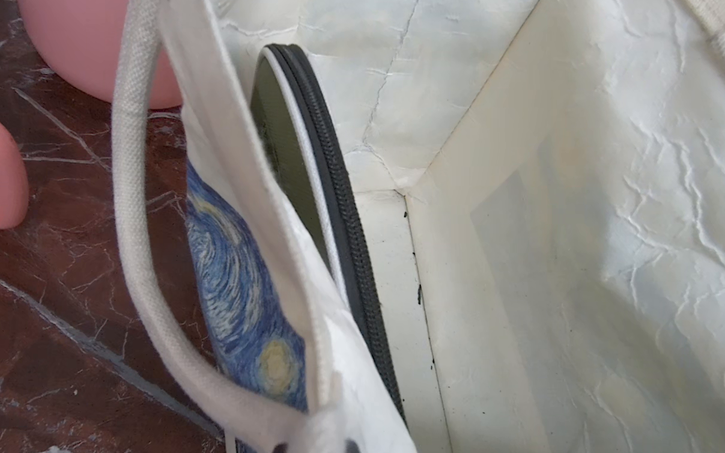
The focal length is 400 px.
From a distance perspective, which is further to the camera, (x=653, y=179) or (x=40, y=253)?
(x=40, y=253)

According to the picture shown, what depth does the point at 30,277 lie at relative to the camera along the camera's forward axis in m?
0.24

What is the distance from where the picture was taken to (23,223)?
0.25m

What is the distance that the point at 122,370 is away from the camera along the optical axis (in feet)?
0.78

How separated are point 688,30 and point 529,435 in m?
0.21

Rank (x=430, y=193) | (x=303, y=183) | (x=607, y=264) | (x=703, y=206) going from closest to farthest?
(x=303, y=183), (x=703, y=206), (x=607, y=264), (x=430, y=193)

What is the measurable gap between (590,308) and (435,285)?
4.89 inches

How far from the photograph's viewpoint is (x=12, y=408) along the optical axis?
0.20 meters

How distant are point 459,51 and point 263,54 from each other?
154mm

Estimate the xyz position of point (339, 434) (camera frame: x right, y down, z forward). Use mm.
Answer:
(-5, 36, 73)

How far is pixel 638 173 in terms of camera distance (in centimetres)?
21.3

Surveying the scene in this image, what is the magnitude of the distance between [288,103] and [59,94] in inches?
11.49

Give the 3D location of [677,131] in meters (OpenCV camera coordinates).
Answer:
(0.140, -0.040, 0.201)

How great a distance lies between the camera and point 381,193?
38.3cm

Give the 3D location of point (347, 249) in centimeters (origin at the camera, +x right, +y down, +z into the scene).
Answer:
(-0.6, 0.7, 13.4)

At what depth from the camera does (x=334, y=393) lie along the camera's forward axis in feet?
0.26

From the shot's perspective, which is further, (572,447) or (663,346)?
(572,447)

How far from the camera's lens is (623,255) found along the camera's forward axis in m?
0.22

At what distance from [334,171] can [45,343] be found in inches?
8.68

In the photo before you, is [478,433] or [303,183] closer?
[303,183]

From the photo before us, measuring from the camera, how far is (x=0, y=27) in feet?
1.05

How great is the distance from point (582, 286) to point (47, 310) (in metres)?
0.32

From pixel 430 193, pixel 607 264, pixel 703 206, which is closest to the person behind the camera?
pixel 703 206
